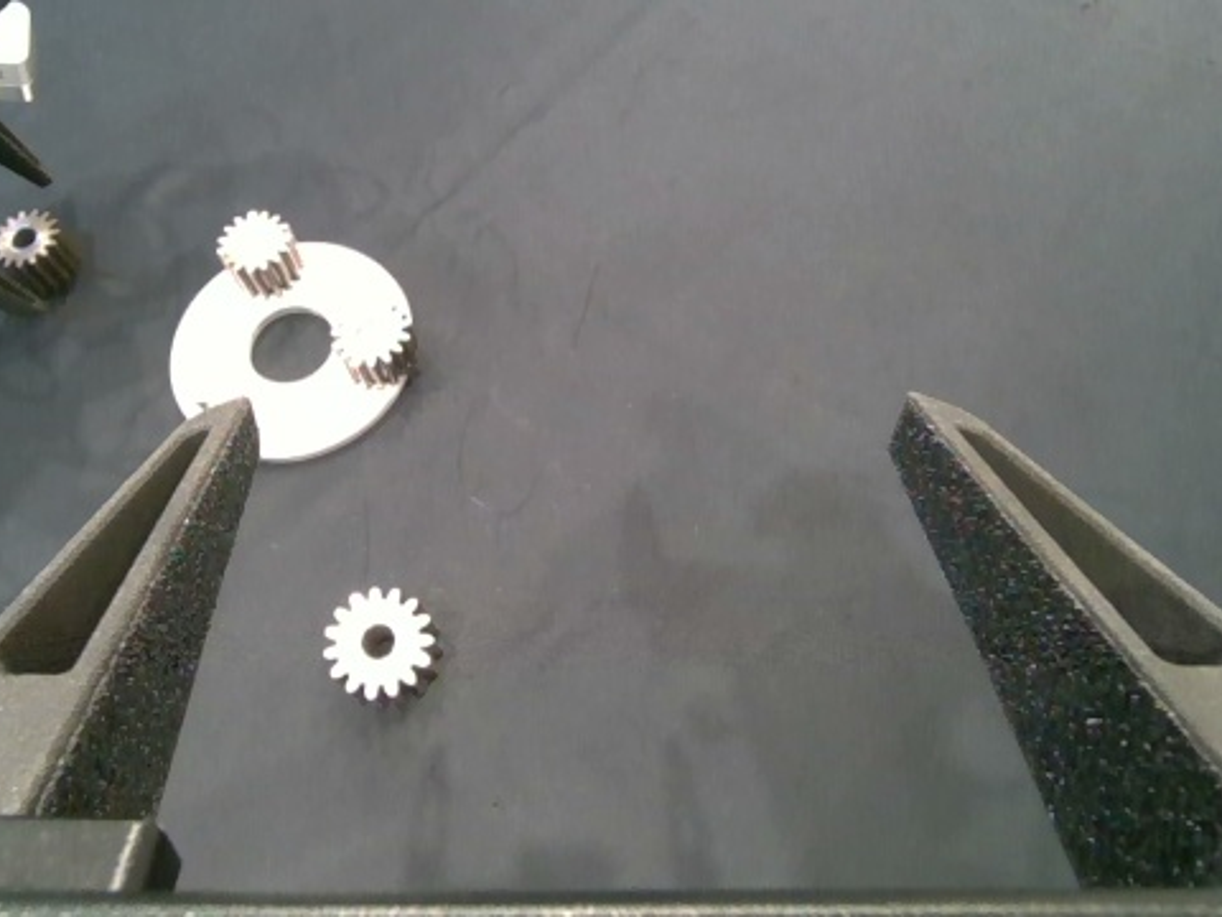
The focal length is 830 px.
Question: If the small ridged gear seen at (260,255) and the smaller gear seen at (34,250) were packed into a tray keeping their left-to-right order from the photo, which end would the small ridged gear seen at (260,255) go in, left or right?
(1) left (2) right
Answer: 2

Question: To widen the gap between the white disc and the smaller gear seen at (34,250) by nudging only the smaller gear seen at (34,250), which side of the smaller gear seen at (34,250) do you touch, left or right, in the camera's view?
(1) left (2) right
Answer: 2

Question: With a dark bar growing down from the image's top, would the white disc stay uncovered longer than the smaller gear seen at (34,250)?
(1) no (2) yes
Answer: 2

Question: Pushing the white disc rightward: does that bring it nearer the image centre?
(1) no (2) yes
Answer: 2

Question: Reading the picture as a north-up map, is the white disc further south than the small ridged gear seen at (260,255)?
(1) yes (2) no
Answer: 1

